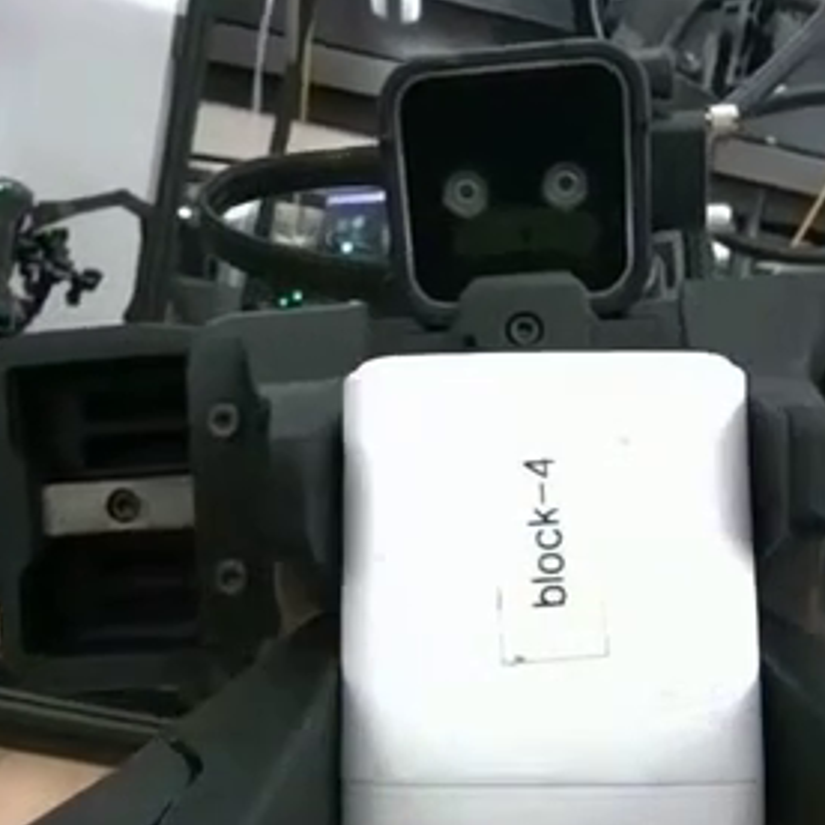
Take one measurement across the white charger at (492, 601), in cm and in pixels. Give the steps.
Real size ≈ 3.8 cm
Opposite edges: (342, 604), (755, 597)
Size in the image = √((755 − 342)² + (604 − 597)²) = 413 px
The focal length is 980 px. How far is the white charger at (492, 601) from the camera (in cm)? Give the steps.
Distance from the camera = focal length × real size / size in the image = 980 × 3.8 / 413 = 9.0 cm
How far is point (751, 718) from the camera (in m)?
0.089
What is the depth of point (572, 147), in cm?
17.4
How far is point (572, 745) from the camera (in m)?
0.086
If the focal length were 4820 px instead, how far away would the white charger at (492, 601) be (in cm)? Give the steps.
Distance from the camera = focal length × real size / size in the image = 4820 × 3.8 / 413 = 44.3 cm
